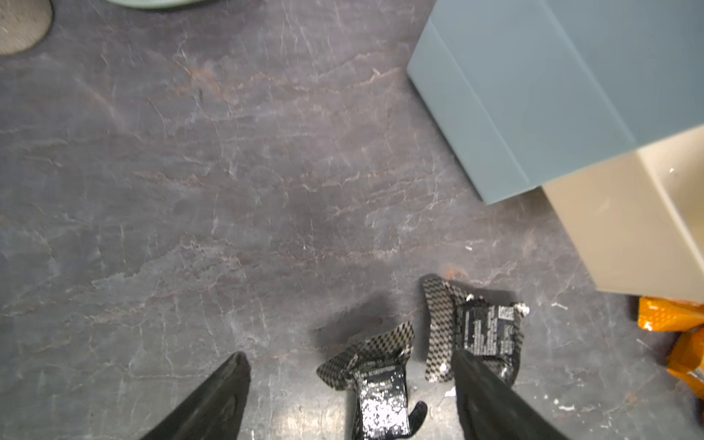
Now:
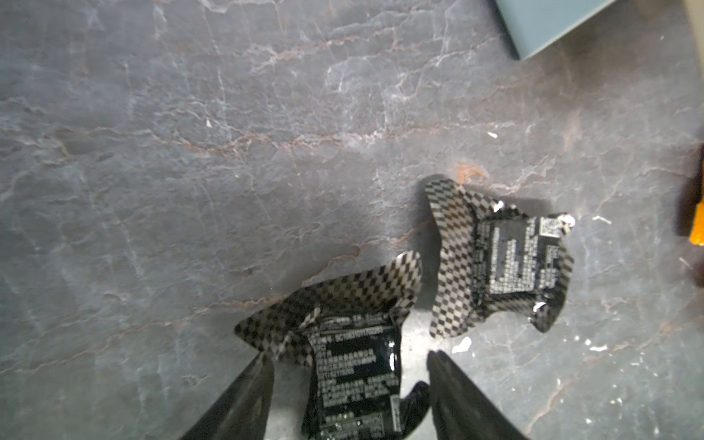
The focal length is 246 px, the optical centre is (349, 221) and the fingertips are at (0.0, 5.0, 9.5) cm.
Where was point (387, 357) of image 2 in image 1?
[398, 385]
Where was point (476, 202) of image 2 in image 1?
[456, 293]
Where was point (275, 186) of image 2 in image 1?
[335, 280]
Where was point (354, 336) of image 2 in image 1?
[379, 372]
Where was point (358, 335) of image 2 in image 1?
[381, 371]
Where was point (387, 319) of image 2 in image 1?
[397, 361]
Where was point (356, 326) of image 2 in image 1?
[380, 366]
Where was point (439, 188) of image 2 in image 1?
[431, 284]
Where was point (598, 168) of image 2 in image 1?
[552, 269]
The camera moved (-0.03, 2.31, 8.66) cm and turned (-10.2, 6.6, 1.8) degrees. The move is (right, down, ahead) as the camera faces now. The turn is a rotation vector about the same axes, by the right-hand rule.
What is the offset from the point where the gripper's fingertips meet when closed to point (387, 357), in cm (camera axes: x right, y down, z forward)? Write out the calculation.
In image 1: (398, 385)
Lens distortion: small, but non-square pixels can throw off triangulation
Depth by eye: about 9.5 cm
Right of the camera: about 1.5 cm
Down from the camera: about 4.9 cm
Offset = (right, down, depth) - fingertips = (1.5, 4.9, 9.5) - (0.0, 5.0, 9.5) = (1.5, -0.1, 0.0) cm
Between the fingers? yes
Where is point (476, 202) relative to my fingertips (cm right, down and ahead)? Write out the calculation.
In image 1: (456, 293)
Lens distortion: small
With the camera's turn undone = (456, 293) rotated by (10.2, -6.6, -1.8) degrees = (422, 243)
Disparity in x = 422 - 476 = -54 px
Pixels from centre = 422 - 349 = 73 px
Depth = (focal length * move right - pixels from centre * move ahead) / disparity = (246 * (-0.03) - 73 * 8.66) / (-54) = (-7.38 - 632.18) / (-54) = -639.56 / (-54) = 11.8 cm
Right of the camera = (x - centre x) * depth / focal length = (476 - 349) * 11.8 / 246 = 6.1 cm
Down from the camera = (y - centre y) * depth / focal length = (202 - 221) * 11.8 / 246 = -0.9 cm
Offset = (right, down, depth) - fingertips = (6.1, -0.9, 11.8) - (0.0, 5.0, 9.5) = (6.1, -5.9, 2.3) cm
Between the fingers? no
